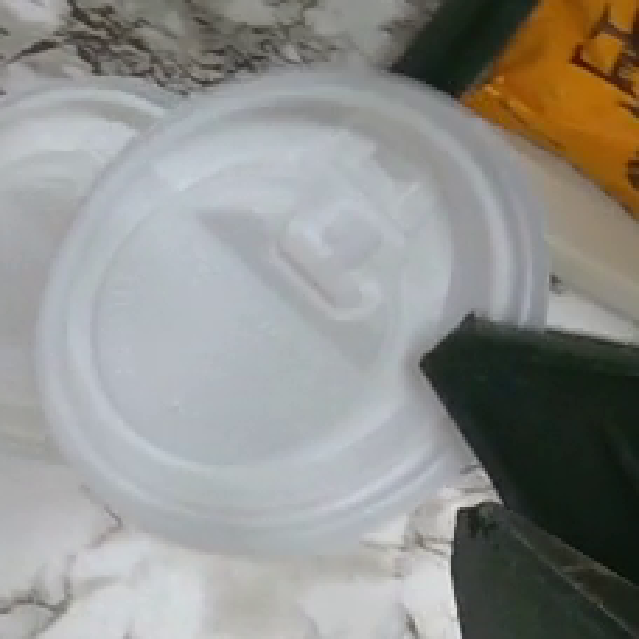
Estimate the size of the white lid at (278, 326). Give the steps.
Real span: about 9.1 cm
Edges: (172, 536), (404, 82)
Apparent span = sqrt((404 - 172)^2 + (536 - 82)^2) = 510 px
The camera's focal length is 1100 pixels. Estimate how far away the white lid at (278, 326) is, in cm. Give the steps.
Distance from the camera = focal length * real span / apparent span = 1100 * 9.1 / 510 = 19.6 cm
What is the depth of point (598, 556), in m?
0.19
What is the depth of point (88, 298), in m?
0.18
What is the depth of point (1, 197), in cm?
24.6
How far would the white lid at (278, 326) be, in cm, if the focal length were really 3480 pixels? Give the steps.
Distance from the camera = focal length * real span / apparent span = 3480 * 9.1 / 510 = 62.1 cm
